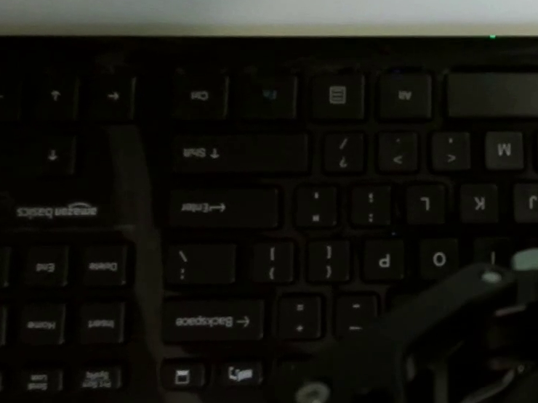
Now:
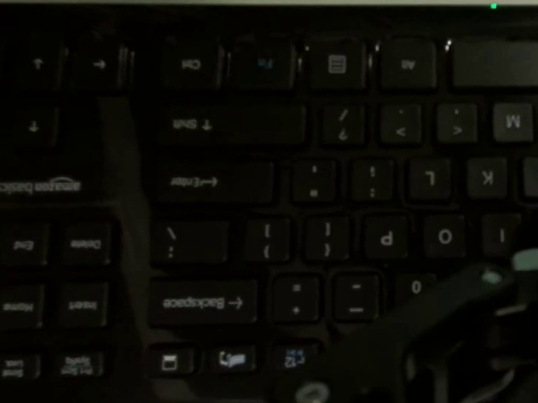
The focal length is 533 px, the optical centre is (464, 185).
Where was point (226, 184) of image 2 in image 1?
[233, 209]
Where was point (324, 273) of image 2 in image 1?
[326, 293]
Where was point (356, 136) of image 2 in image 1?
[356, 163]
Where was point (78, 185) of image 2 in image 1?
[95, 210]
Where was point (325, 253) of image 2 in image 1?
[327, 275]
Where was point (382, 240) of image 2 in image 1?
[380, 262]
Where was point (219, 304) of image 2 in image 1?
[228, 323]
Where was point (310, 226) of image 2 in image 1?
[312, 249]
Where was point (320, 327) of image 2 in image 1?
[322, 344]
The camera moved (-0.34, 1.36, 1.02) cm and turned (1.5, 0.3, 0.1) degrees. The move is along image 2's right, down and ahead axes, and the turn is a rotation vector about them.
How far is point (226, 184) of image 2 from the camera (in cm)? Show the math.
Same point in image 1: (233, 209)
Lens distortion: small
Without the rotation = (233, 209) rotated by (-1.5, -0.3, -0.1) degrees = (229, 223)
Parallax in y = 223 − 184 = 39 px
Pixels from centre = 223 − 185 = 38 px
Depth = (focal length × move down − pixels from centre × move ahead) ÷ parallax = (533 × 1.36 − 38 × 1.02) ÷ 39 = (724.88 − 38.76) ÷ 39 = 686.12 ÷ 39 = 17.6 cm
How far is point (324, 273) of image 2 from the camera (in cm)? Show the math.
Same point in image 1: (326, 293)
Lens distortion: small
Without the rotation = (326, 293) rotated by (-1.5, -0.3, -0.1) degrees = (322, 308)
Parallax in y = 308 − 273 = 35 px
Pixels from centre = 308 − 185 = 123 px
Depth = (focal length × move down − pixels from centre × move ahead) ÷ parallax = (533 × 1.36 − 123 × 1.02) ÷ 35 = (724.88 − 125.46) ÷ 35 = 599.42 ÷ 35 = 17.1 cm
